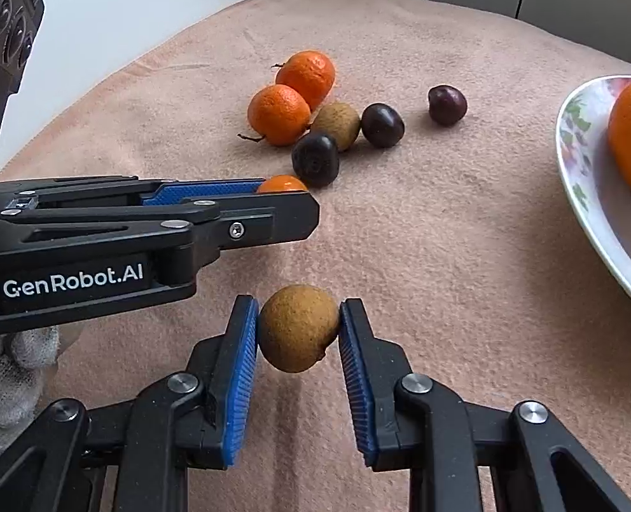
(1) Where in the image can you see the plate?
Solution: (x=585, y=189)
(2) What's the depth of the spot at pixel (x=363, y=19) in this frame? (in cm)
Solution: About 30.7 cm
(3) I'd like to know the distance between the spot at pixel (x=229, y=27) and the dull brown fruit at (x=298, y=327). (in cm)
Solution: About 35.9 cm
